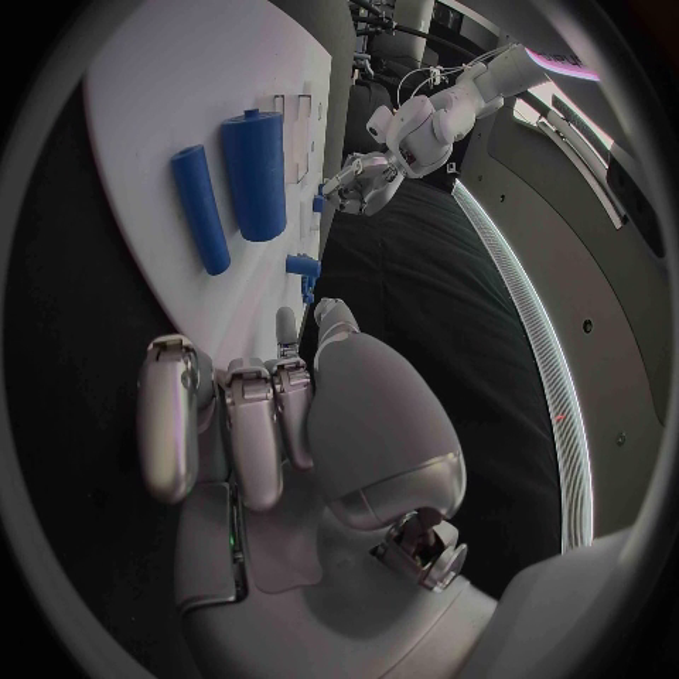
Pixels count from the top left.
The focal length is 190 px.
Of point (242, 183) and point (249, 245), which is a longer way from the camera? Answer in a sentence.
Between point (242, 183) and point (249, 245), the greater distance from the camera belongs to point (249, 245).
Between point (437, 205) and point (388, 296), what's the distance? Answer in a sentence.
Point (388, 296) lies at a distance from point (437, 205) of about 1.88 meters.
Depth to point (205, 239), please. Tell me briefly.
By my estimate, point (205, 239) is 0.08 meters from the camera.
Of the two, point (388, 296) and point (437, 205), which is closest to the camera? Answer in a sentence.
Of point (388, 296) and point (437, 205), the one in front from the camera's view is point (388, 296).
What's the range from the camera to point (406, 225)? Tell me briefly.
The depth of point (406, 225) is 1.75 meters.
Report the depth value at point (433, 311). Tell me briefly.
From the lens, point (433, 311) is about 1.20 meters away.
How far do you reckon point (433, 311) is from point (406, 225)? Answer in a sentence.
Point (406, 225) lies at a distance from point (433, 311) of about 0.95 meters.
